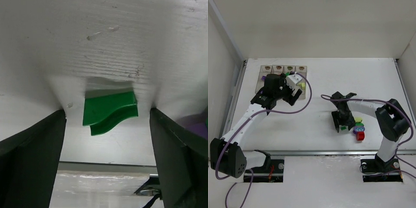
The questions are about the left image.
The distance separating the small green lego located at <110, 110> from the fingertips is 2.0 cm.
